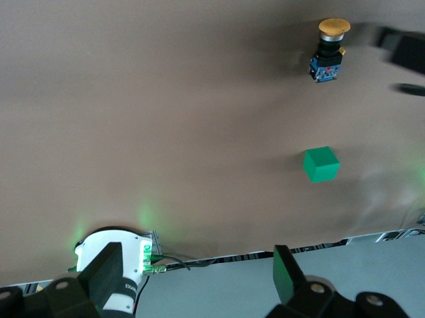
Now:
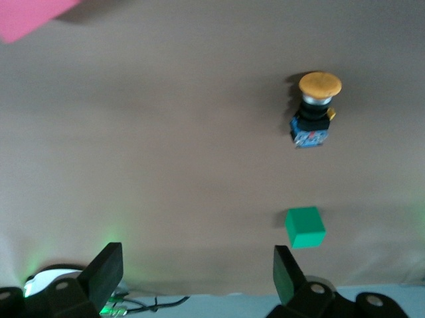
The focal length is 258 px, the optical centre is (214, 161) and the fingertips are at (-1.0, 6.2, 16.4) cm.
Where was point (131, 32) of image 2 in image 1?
out of view
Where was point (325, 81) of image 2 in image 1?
[338, 22]
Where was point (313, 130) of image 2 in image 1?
[329, 66]
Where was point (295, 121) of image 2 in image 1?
[315, 59]
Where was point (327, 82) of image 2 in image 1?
[340, 23]
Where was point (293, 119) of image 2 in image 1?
[313, 58]
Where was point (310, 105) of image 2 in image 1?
[327, 42]
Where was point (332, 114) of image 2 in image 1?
[343, 51]
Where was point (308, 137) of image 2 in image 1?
[325, 72]
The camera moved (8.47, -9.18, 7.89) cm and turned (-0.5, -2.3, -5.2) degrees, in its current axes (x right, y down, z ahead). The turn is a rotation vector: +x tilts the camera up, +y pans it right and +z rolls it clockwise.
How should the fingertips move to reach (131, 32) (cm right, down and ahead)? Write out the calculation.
In image 1: out of view, so can't triangulate
Depth by eye ≈ 22.2 cm
Right of the camera ≈ -7.2 cm
Down from the camera ≈ -11.3 cm
Offset = (right, down, depth) - fingertips = (-7.2, -11.3, 22.2) - (-1.0, 6.2, 16.4) = (-6.2, -17.5, 5.8) cm
Between the fingers? no
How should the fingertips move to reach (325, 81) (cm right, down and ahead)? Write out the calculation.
In image 1: (338, 22)
Lens distortion: small
With the camera's turn undone = (338, 22) rotated by (0.5, 2.3, 5.2) degrees = (364, 29)
Disparity in y = 29 - 81 = -52 px
Pixels from centre = 29 - 161 = -132 px
Depth = (focal length × move down - pixels from centre × move ahead) / disparity = (258 × (-9.18) - (-132) × 7.89) / (-52) = (-2368.44 - (-1041.48)) / (-52) = -1326.96 / (-52) = 25.5 cm
Right of the camera ≈ 11.1 cm
Down from the camera ≈ -8.1 cm
Offset = (right, down, depth) - fingertips = (11.1, -8.1, 25.5) - (-1.0, 6.2, 16.4) = (12.1, -14.3, 9.1) cm
Between the fingers? no
